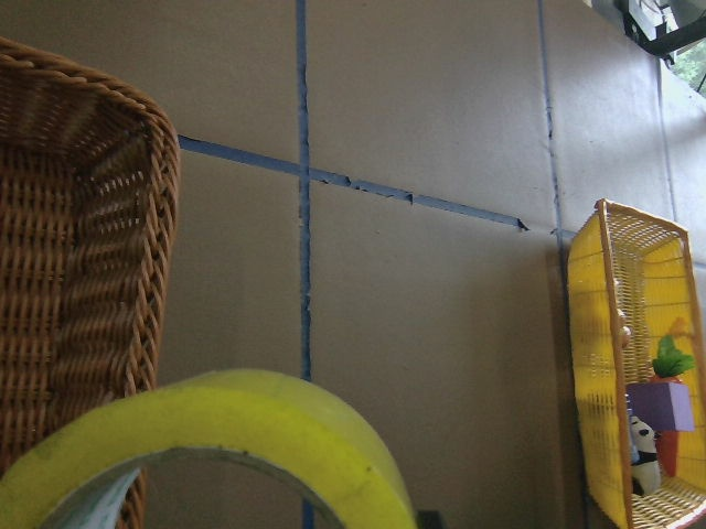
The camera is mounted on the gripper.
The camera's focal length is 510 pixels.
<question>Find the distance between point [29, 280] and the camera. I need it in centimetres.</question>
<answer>Approx. 28.9 centimetres.</answer>
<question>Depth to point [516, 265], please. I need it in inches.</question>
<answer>Approx. 24.0 inches.</answer>
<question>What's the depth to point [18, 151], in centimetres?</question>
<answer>Approx. 29.4 centimetres.</answer>
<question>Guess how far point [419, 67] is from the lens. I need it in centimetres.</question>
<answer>Approx. 54.7 centimetres.</answer>
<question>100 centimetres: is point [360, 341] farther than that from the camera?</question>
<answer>No.</answer>
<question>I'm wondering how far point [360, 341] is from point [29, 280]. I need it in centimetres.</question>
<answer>Approx. 25.2 centimetres.</answer>
